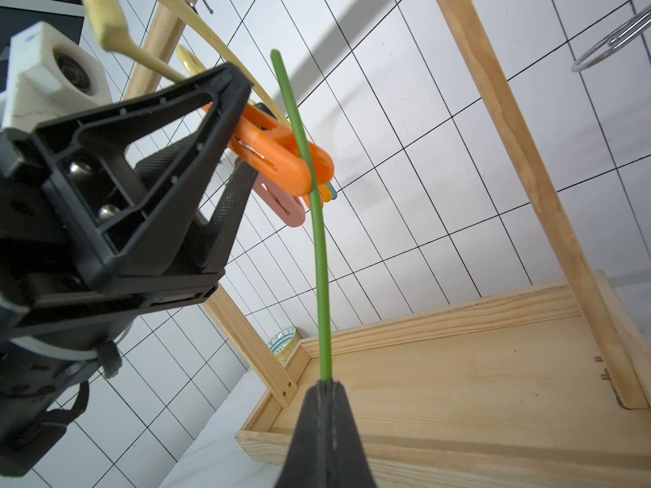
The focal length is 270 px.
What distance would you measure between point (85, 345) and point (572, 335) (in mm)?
472

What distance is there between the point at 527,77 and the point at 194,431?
3.310 feet

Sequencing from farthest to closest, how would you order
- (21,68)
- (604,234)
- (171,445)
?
1. (171,445)
2. (604,234)
3. (21,68)

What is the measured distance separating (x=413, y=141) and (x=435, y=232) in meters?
0.151

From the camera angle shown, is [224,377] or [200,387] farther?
[224,377]

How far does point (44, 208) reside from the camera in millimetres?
91

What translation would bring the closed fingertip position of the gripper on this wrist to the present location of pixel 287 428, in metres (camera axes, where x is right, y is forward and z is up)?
(-0.072, 0.419, -0.274)

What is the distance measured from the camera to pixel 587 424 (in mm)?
262

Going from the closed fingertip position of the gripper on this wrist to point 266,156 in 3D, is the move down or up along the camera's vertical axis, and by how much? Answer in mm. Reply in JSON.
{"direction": "up", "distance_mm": 85}

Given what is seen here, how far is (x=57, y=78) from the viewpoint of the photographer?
0.429 ft

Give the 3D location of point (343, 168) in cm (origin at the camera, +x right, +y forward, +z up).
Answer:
(3.3, 51.3, 13.2)

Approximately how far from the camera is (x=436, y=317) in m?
0.461

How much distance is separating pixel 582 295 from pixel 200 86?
30.7 cm

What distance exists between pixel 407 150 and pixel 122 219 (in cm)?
43.3

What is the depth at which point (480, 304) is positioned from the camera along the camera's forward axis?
1.361 feet

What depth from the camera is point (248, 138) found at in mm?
113

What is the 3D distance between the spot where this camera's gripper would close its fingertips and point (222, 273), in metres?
0.079

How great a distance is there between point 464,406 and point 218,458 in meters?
0.520

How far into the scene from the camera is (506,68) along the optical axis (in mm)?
354

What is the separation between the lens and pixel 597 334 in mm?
238

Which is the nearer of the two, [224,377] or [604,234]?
[604,234]

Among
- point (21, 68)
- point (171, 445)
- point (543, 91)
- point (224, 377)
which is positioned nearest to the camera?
point (21, 68)

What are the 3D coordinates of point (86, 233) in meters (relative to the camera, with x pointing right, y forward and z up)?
(-0.077, 0.087, 0.003)

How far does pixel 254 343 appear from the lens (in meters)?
0.557

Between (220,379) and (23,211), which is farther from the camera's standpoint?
(220,379)

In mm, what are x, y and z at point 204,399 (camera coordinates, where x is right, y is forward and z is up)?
(-355, 801, -429)

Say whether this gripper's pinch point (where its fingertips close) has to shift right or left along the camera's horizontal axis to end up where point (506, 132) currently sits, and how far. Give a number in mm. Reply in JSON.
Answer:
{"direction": "right", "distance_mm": 134}
